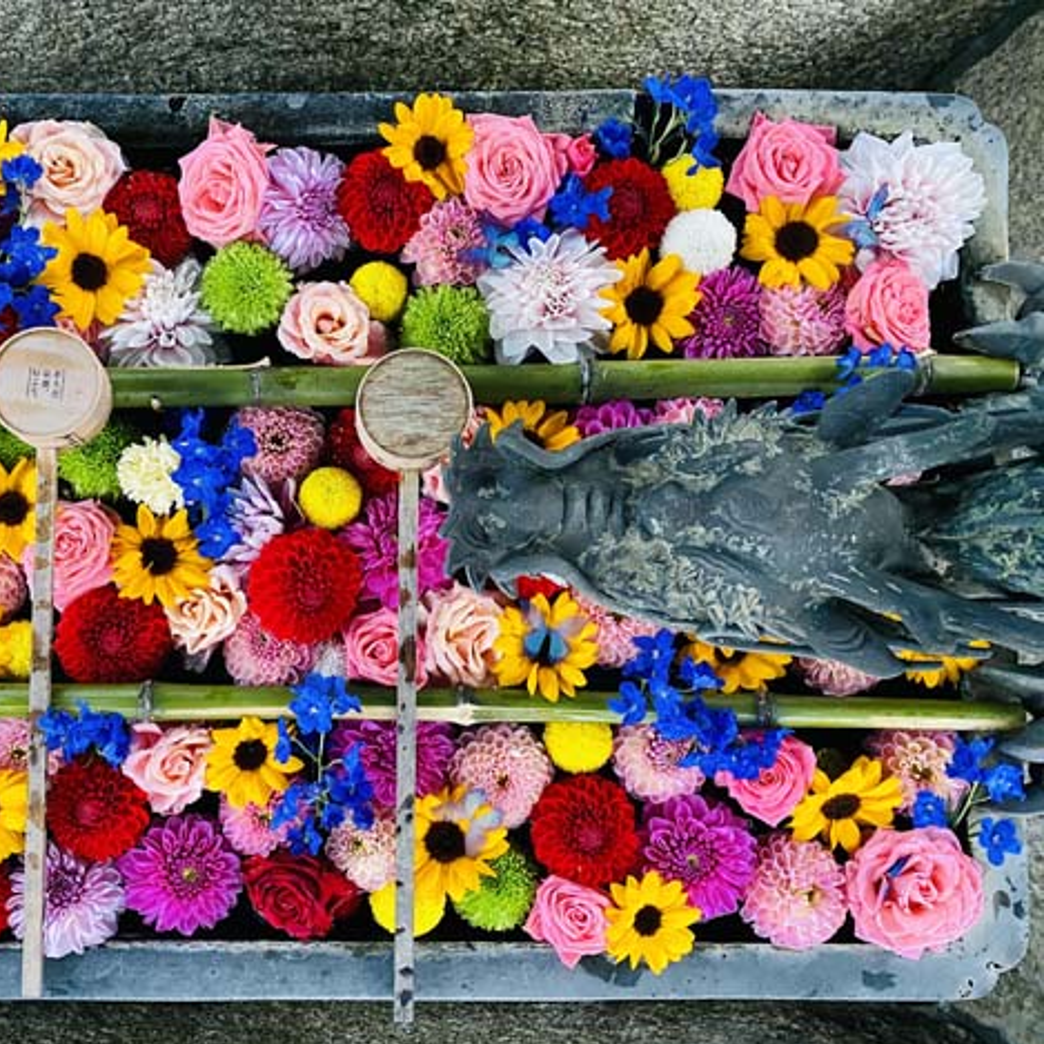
The yellow flower at x=94, y=266 is at a depth of 106.3 centimetres.
The pink rose at x=913, y=891 is at a depth of 104.1 centimetres.
The purple flower at x=702, y=851 is at a depth of 105.2 centimetres.
The red dahlia at x=112, y=639 is at a depth of 104.6 centimetres.
Pixel x=826, y=635 is at a depth of 82.0 centimetres.
Pixel x=608, y=12 is at a depth of 120.5 centimetres.
Taking depth into account, the yellow flower at x=94, y=266 and the red dahlia at x=112, y=639 are 25.5 centimetres apart.
Pixel x=506, y=30 lies at roughly 122.5 centimetres from the camera.
